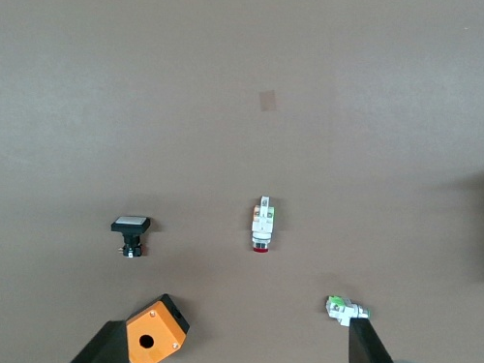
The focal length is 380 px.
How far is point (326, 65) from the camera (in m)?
0.559
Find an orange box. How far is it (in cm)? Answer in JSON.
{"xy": [153, 334], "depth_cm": 54.4}
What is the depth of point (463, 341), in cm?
59.9
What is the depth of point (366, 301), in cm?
59.6
